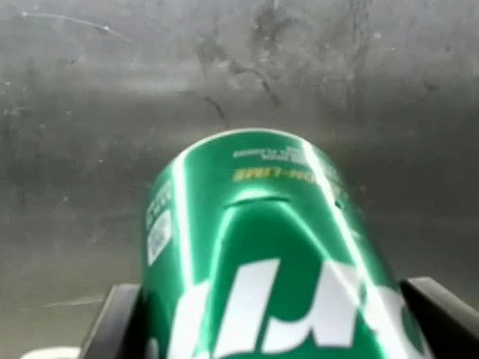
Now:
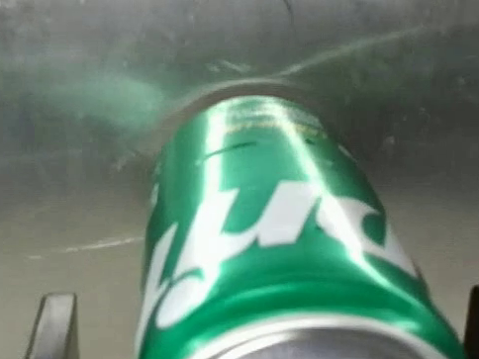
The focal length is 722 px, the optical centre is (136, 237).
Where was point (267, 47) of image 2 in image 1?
hidden
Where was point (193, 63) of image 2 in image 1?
[153, 164]
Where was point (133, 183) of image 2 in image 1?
[105, 254]
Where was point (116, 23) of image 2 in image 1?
[94, 131]
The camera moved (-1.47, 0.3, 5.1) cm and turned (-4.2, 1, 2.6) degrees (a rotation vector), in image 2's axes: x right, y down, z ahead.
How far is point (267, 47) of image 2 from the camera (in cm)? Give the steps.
Match in image 1: hidden, so can't triangulate
Depth ≈ 18.7 cm
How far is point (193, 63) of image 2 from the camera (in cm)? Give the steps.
Match in image 1: (153, 164)
Lens distortion: small
Without the rotation = (153, 164) rotated by (4.2, -1, -2.6) degrees = (136, 110)
Disparity in x = 136 - 193 = -57 px
Pixels from centre = 136 - 136 = 0 px
Depth = (focal length * move right - pixels from centre * move ahead) / disparity = (722 * (-1.47) - 0 * 5.1) / (-57) = (-1061.34 - 0) / (-57) = -1061.34 / (-57) = 18.6 cm
